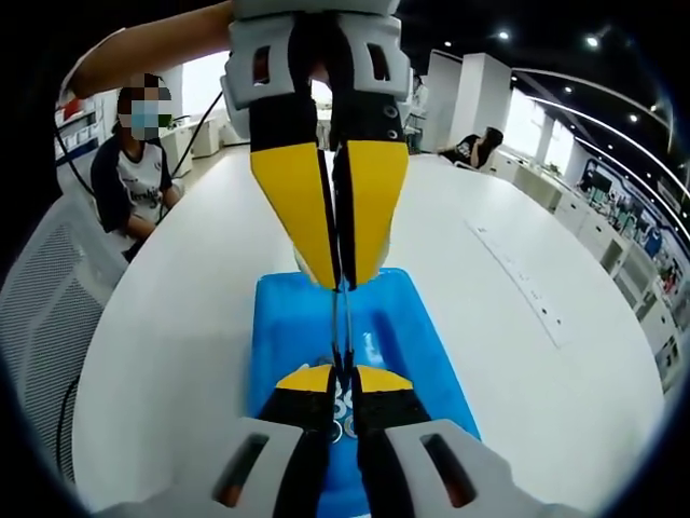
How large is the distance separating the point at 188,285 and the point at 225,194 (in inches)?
9.85

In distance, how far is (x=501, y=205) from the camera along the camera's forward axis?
52.6 cm

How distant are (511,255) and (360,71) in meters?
0.398

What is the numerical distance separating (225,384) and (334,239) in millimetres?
156

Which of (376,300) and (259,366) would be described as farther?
(376,300)

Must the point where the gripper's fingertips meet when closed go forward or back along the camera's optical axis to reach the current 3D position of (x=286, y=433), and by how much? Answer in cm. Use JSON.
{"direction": "back", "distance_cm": 7.3}

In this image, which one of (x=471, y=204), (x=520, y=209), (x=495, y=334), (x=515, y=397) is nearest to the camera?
(x=515, y=397)

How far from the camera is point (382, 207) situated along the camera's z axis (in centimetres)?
7.0

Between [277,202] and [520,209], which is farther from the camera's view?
[520,209]

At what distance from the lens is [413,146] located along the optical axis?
226.0 cm

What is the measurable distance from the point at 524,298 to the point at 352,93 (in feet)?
1.092

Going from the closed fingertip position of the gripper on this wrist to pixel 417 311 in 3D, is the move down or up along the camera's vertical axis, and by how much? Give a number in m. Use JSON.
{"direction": "up", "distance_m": 0.025}

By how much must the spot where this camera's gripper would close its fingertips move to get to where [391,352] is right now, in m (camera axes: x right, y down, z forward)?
(0.034, 0.014, 0.058)

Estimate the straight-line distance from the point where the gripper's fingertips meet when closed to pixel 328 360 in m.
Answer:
0.052

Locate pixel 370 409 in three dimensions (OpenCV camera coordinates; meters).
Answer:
(0.008, 0.051, 0.068)

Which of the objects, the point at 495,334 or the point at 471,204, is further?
the point at 471,204

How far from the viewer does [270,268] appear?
25.2 cm

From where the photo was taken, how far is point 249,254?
0.872 ft

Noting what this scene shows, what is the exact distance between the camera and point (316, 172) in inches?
2.53

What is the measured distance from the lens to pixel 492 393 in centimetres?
15.3

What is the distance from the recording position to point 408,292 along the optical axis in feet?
0.604

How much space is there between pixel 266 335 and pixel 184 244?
0.228 m

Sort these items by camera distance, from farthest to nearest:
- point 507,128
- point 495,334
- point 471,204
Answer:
point 507,128
point 471,204
point 495,334

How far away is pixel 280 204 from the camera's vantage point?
64 millimetres

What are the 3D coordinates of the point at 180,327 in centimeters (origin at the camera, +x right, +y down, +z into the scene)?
(-16.3, 6.2, 17.3)

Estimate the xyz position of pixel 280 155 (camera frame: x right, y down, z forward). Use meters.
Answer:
(-0.020, -0.033, 0.062)

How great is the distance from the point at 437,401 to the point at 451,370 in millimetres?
28
